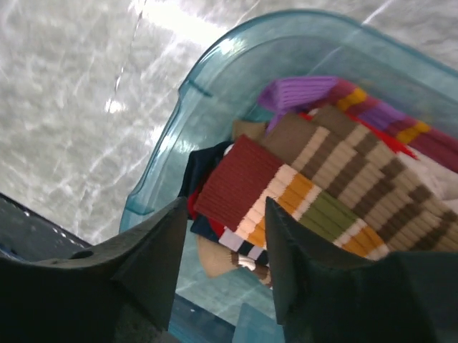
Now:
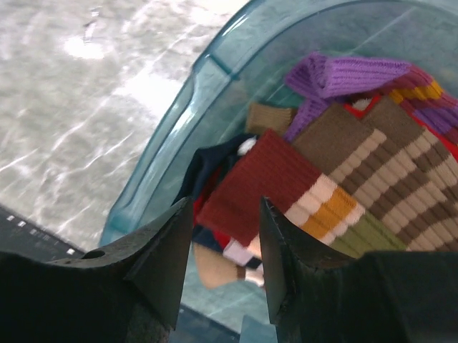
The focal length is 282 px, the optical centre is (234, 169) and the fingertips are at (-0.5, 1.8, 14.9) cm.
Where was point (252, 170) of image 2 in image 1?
[232, 165]
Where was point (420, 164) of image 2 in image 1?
[359, 150]
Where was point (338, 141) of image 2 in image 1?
[294, 138]
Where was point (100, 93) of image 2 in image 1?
[125, 125]
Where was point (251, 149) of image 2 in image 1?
[231, 150]
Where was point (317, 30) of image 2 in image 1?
[276, 62]
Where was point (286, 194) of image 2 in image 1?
[259, 182]
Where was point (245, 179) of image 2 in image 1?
[228, 173]
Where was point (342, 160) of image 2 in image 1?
[299, 152]
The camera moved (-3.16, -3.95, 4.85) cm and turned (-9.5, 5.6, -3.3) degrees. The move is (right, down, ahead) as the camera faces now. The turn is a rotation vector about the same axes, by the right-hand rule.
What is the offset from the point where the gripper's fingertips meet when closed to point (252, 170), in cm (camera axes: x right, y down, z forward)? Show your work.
Match in image 1: (232, 165)
Lens distortion: small
Corrected for the turn = (232, 165) rotated by (9.5, -5.6, 3.3) degrees = (206, 117)
Shift in y = 117 - 170 = -53 px
Pixels from centre = 117 - 169 = -52 px
Depth = (focal length * move down - pixels from centre * move ahead) / shift = (282 * (-3.95) - (-52) * 4.85) / (-53) = (-1113.9 - (-252.2)) / (-53) = -861.7 / (-53) = 16.3 cm
Right of the camera = (x - centre x) * depth / focal length = (252 - 234) * 16.3 / 282 = 1.0 cm
Down from the camera = (y - centre y) * depth / focal length = (170 - 169) * 16.3 / 282 = 0.1 cm
Offset = (right, down, depth) - fingertips = (1.0, 0.1, 16.3) - (-0.5, 1.8, 14.9) = (1.5, -1.7, 1.4) cm
Between the fingers? no
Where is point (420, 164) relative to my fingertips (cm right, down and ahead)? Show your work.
Match in image 1: (359, 150)
Lens distortion: small
Corrected for the turn = (359, 150) rotated by (9.5, -5.6, 3.3) degrees = (332, 110)
Shift in x = 332 - 420 = -88 px
Pixels from centre = 332 - 234 = 98 px
Depth = (focal length * move right - pixels from centre * move ahead) / shift = (282 * (-3.16) - 98 * 4.85) / (-88) = (-891.12 - 475.3) / (-88) = -1366.42 / (-88) = 15.5 cm
Right of the camera = (x - centre x) * depth / focal length = (420 - 234) * 15.5 / 282 = 10.2 cm
Down from the camera = (y - centre y) * depth / focal length = (164 - 169) * 15.5 / 282 = -0.3 cm
Offset = (right, down, depth) - fingertips = (10.2, -0.3, 15.5) - (-0.5, 1.8, 14.9) = (10.7, -2.1, 0.6) cm
Between the fingers? no
